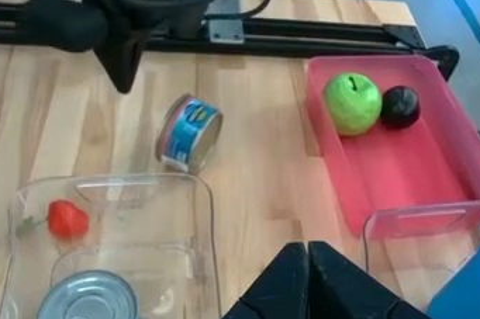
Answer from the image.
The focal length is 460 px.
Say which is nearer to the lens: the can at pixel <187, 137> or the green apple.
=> the can
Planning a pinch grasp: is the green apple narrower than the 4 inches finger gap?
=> yep
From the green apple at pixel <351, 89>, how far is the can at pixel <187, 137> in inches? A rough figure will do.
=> approximately 9 inches
